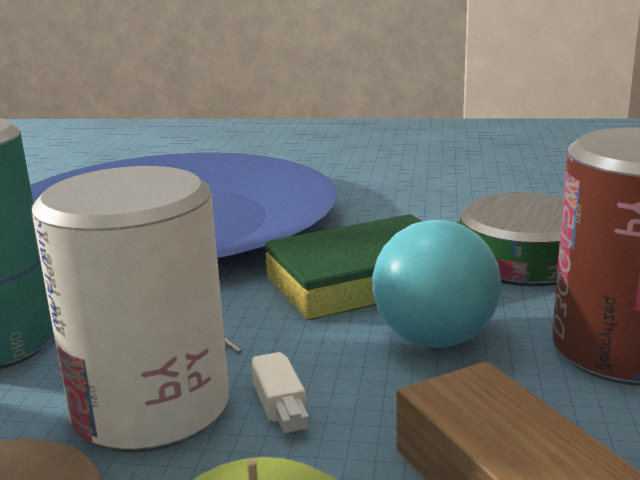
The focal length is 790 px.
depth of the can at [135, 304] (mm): 315
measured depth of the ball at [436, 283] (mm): 382
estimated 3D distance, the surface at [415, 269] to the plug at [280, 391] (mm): 89
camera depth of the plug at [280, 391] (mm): 360
